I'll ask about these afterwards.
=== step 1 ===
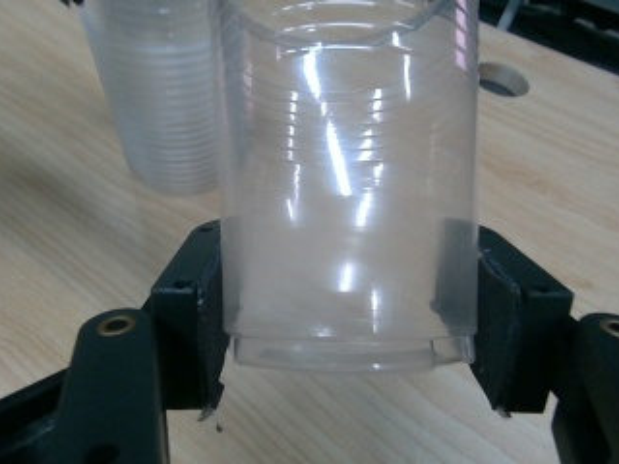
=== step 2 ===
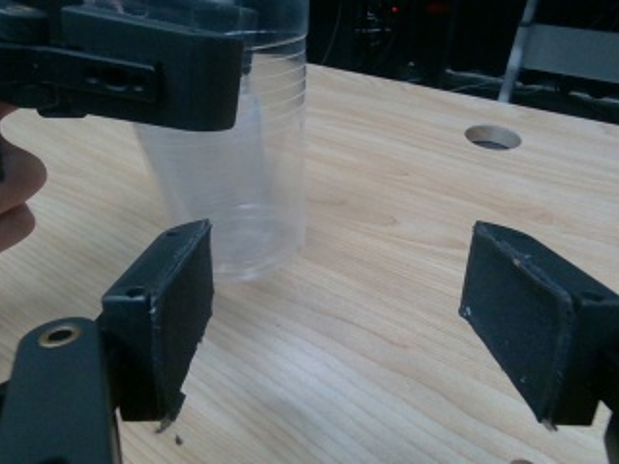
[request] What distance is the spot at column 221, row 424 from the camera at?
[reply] About 0.192 metres.
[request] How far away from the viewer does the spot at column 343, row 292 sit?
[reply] About 0.253 metres.
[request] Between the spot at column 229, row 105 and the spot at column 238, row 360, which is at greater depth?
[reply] The spot at column 238, row 360.
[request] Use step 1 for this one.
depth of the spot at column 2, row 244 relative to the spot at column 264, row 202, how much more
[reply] About 0.135 metres.
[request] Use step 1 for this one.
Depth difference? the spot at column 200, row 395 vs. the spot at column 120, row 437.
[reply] About 0.029 metres.
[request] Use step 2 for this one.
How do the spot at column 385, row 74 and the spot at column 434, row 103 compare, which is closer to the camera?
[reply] The spot at column 434, row 103.
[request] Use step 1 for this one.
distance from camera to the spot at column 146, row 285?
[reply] About 0.206 metres.
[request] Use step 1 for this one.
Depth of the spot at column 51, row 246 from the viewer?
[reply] About 0.213 metres.
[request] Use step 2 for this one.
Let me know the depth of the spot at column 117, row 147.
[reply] About 0.396 metres.
